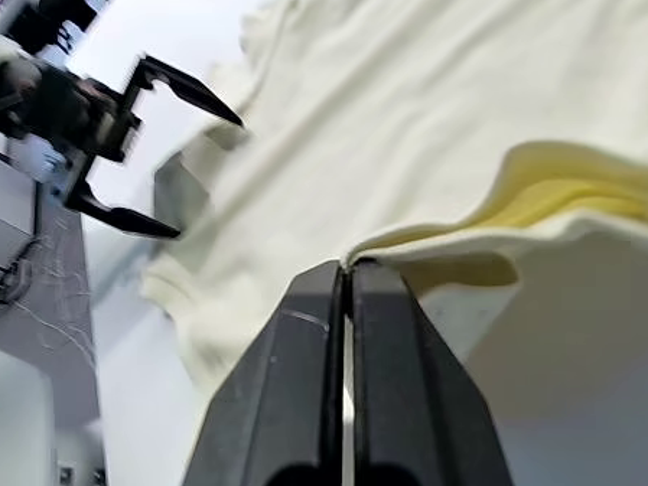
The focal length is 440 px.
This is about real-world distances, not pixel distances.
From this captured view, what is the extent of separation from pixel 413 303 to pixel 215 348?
186 mm

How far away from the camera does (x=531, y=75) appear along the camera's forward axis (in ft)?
0.62

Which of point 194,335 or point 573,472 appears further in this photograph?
point 194,335

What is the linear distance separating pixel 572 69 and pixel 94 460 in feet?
1.07

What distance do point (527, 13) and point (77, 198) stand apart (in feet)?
0.96

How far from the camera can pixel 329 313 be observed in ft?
0.24

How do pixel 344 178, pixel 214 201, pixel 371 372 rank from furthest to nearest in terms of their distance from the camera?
pixel 214 201
pixel 344 178
pixel 371 372

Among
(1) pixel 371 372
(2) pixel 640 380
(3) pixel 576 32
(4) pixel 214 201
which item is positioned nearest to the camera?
(1) pixel 371 372

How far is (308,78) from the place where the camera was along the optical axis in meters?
0.30

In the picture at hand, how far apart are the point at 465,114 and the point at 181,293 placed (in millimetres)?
202

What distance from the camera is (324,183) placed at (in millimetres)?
248

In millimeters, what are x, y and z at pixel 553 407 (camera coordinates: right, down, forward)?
(73, 53, 136)

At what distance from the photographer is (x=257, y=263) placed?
25.5cm

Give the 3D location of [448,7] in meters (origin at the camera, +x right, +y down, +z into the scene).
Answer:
(0.069, -0.131, 0.240)

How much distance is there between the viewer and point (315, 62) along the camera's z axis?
0.991 feet

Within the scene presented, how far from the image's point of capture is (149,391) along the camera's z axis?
27.0 centimetres

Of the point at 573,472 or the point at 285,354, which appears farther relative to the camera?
the point at 573,472

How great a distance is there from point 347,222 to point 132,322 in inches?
7.16

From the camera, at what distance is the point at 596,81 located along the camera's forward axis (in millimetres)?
168

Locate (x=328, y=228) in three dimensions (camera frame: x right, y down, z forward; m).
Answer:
(0.002, -0.008, 0.231)

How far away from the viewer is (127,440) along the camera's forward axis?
0.26 m

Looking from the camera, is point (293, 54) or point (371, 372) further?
point (293, 54)

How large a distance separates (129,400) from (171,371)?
3.9 cm
